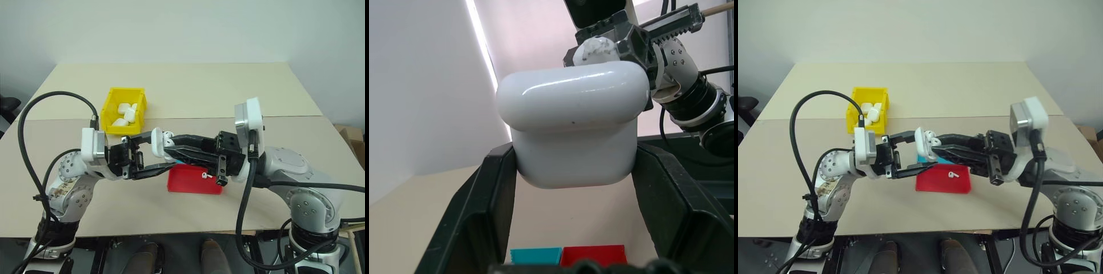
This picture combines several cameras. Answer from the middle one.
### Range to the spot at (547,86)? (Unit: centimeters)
7.2 cm

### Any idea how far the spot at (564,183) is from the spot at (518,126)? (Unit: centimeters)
3.2 cm

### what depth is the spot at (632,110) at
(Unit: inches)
2.8 in

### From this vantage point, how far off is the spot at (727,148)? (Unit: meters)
0.283 m

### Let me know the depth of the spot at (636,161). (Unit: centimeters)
8.9 cm

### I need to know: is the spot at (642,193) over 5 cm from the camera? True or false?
true

